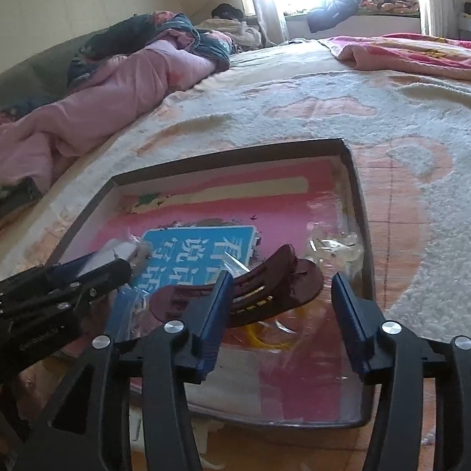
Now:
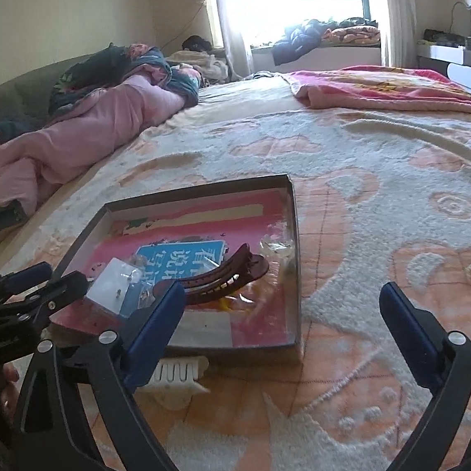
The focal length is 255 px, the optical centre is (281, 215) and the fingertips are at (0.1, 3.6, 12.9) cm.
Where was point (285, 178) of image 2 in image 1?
[338, 143]
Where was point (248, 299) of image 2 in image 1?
[288, 327]
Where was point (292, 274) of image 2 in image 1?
[358, 287]
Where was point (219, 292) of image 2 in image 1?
[250, 314]
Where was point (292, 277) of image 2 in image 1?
[358, 291]
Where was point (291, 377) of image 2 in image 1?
[342, 442]
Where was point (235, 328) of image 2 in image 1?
[267, 379]
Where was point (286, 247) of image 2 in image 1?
[349, 248]
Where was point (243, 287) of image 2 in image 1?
[283, 312]
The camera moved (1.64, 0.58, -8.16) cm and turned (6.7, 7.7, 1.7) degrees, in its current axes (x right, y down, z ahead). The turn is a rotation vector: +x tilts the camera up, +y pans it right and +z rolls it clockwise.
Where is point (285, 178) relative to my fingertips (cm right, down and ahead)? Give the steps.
Same point in image 1: (338, 143)
Lens distortion: too large to triangulate
Depth by eye ≈ 32.1 cm
Right of the camera = (x − centre x) × depth ÷ focal length = (285 − 281) × 32.1 ÷ 255 = 0.5 cm
Down from the camera = (y − centre y) × depth ÷ focal length = (178 − 215) × 32.1 ÷ 255 = -4.7 cm
From the fingertips = (right, down, depth) − fingertips = (0.5, -4.7, 32.1) − (0.1, 3.6, 12.9) = (0.4, -8.3, 19.2) cm
Is that point where the fingertips would close? no
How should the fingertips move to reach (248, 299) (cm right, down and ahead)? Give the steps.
Same point in image 1: (288, 327)
Lens distortion: small
Without the rotation = (288, 327) rotated by (-6.7, -7.7, -1.7) degrees = (257, 366)
Shift in y = 366 − 299 = 67 px
Pixels from centre = 366 − 215 = 151 px
Depth = (focal length × move down − pixels from centre × move ahead) ÷ shift = (255 × 0.58 − 151 × (-8.16)) ÷ 67 = (147.9 − (-1232.16)) ÷ 67 = 1380.06 ÷ 67 = 20.6 cm
Right of the camera ≈ -2.8 cm
Down from the camera ≈ 7.1 cm
From the fingertips = (right, down, depth) − fingertips = (-2.8, 7.1, 20.6) − (0.1, 3.6, 12.9) = (-2.9, 3.5, 7.7) cm
Is that point where the fingertips would close? no
